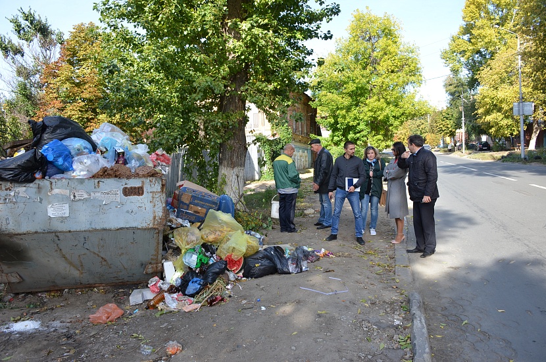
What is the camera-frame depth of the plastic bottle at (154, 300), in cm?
472.3
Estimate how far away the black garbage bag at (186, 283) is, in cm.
497.7
